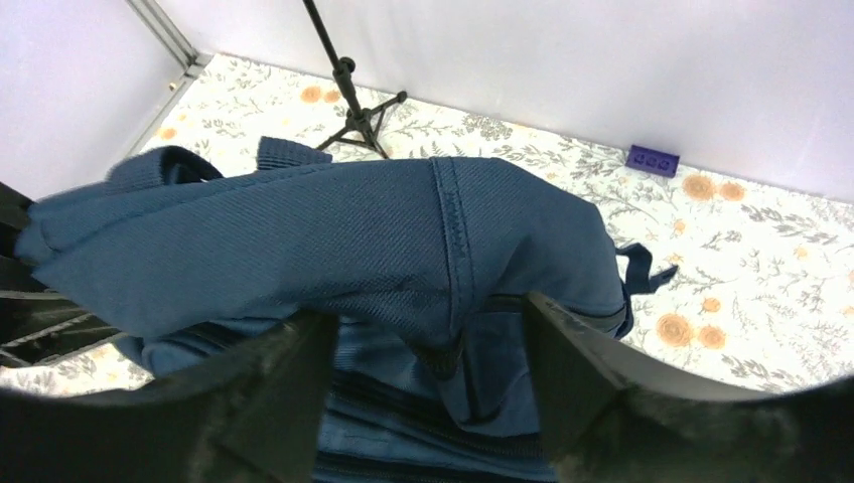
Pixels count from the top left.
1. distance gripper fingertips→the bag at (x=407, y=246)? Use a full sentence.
From the end effector fingertips to the bag at (x=407, y=246) it is 4.0 centimetres.
